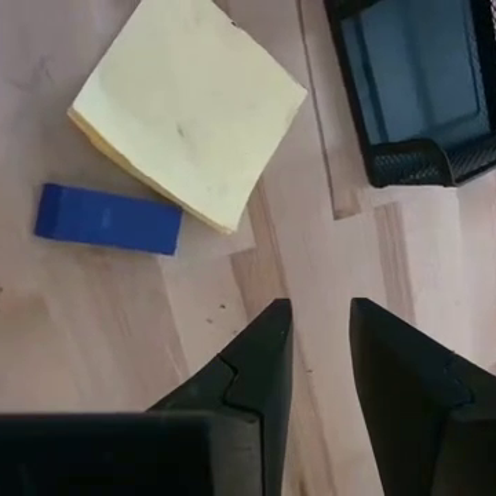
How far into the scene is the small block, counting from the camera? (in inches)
Somewhere near 6.5in.

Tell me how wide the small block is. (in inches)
Close to 0.7in.

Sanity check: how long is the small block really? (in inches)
I make the small block about 2.0in.

